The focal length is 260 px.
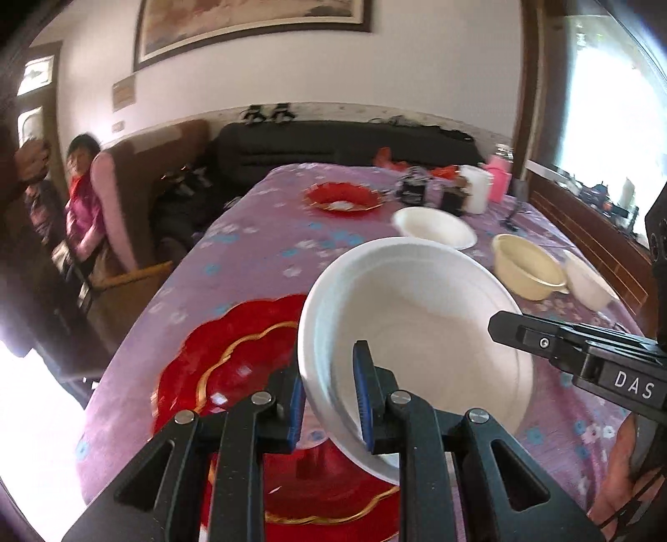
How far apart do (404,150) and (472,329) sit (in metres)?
1.581

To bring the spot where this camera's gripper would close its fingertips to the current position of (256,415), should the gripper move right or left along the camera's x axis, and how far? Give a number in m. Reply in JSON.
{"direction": "left", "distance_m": 0.024}

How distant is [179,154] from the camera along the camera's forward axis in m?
1.197

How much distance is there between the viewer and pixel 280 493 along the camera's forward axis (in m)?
0.126

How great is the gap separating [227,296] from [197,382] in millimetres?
132

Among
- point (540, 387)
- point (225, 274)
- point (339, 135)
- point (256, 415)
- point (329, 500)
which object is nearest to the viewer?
point (256, 415)

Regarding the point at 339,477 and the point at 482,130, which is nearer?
the point at 339,477

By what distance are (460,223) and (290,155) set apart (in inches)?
53.58

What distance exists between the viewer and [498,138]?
4.918 ft

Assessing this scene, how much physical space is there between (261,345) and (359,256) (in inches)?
4.98

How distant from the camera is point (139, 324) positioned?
0.230 metres

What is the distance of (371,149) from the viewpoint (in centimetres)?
142.9

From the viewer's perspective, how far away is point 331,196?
533mm

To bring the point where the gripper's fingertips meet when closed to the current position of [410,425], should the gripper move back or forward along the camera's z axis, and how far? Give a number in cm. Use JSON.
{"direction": "back", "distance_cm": 6.7}

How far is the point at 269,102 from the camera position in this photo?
144.2cm

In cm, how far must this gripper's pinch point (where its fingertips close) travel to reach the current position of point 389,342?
3.9

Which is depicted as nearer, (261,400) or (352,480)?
(261,400)

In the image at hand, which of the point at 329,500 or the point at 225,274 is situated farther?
the point at 225,274

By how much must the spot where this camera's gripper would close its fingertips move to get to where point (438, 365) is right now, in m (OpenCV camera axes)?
(0.065, 0.017, 0.013)

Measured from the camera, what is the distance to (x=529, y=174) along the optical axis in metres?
1.194

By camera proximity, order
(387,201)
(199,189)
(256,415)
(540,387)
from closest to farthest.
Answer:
1. (256,415)
2. (540,387)
3. (387,201)
4. (199,189)

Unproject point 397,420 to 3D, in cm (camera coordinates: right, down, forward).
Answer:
(2.0, 4.3, 7.0)

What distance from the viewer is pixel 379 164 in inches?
50.00

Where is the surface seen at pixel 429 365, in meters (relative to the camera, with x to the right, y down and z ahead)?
(0.059, 0.052, 0.144)

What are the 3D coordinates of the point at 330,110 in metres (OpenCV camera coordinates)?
(-0.016, -1.182, 1.494)

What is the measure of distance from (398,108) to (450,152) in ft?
1.585

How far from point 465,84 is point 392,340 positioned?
2093mm
